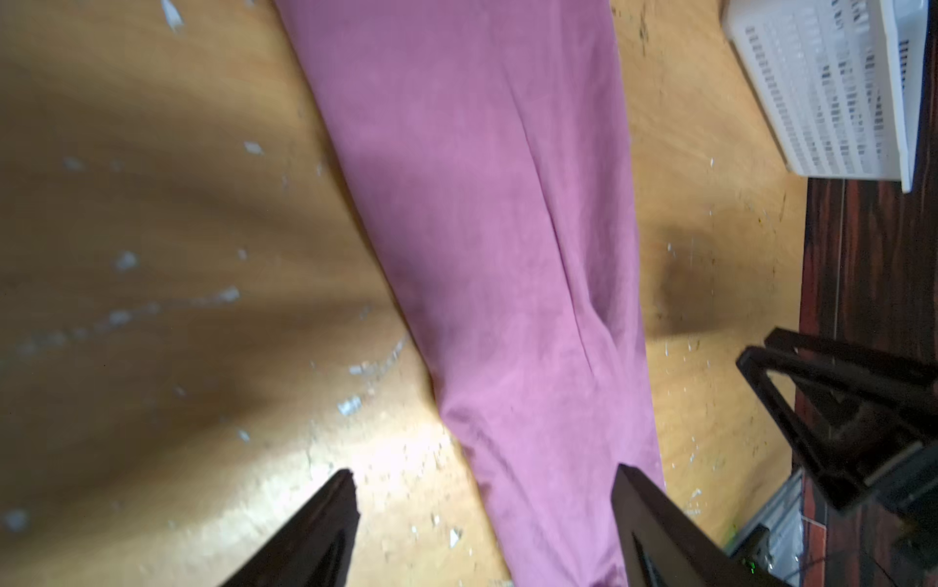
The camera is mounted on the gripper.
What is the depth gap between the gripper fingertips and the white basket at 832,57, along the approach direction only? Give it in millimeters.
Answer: 268 millimeters.
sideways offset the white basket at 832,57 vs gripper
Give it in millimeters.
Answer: Right: 300 millimeters.
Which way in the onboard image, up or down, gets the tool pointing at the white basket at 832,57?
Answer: Up.
